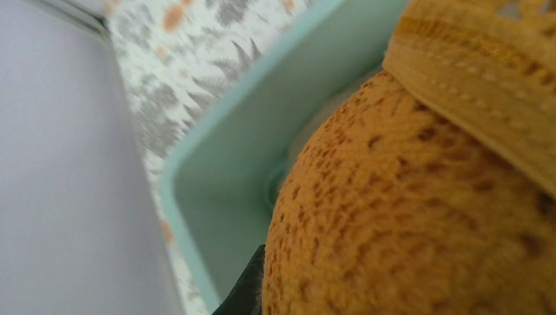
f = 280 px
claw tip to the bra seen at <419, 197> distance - 57 millimeters
